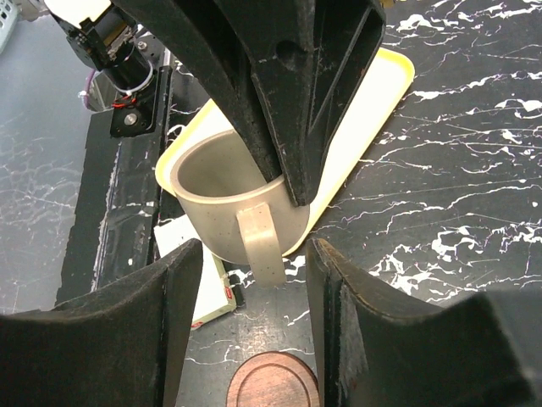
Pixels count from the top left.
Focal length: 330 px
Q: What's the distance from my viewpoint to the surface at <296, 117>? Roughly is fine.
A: It's 106 mm away.
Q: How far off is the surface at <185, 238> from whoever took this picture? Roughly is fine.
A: The camera is 355 mm from the surface at <185, 238>.
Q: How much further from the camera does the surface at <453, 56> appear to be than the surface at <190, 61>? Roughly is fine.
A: Roughly 316 mm.
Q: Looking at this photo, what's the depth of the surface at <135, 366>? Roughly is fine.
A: Roughly 68 mm from the viewpoint.
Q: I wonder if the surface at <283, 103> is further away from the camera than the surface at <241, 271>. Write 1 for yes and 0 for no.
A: 0
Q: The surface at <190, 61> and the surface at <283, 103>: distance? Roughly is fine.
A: About 30 mm apart.
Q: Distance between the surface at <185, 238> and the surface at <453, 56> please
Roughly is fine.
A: ~395 mm
